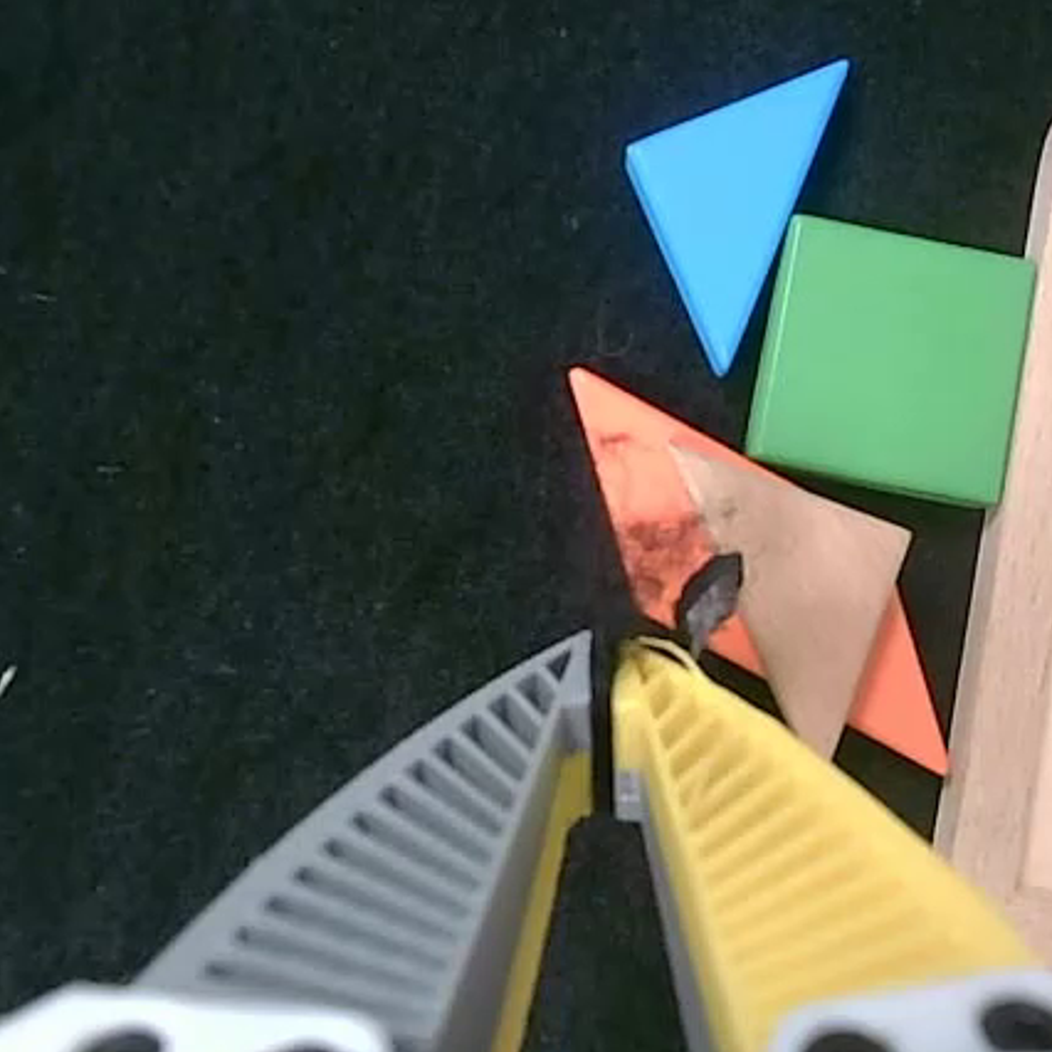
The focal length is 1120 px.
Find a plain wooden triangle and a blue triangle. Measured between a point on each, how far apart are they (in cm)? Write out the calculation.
Plain wooden triangle: pixel (808, 584), depth ≈ 14.3 cm
Blue triangle: pixel (739, 193), depth ≈ 15.7 cm
Offset in the image plane ≈ 5.4 cm
Depth offset = 15.7 − 14.3 = 1.4 cm
Distance = √(offset in the image plane² + depth offset²) = √(5.4² + 1.4²) = 5.6 cm
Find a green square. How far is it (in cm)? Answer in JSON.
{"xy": [892, 356], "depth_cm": 15.3}
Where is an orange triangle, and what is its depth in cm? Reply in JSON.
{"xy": [635, 495], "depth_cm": 15.0}
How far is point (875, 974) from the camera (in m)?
0.08
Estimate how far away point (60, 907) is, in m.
0.15
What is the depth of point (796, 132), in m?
0.16
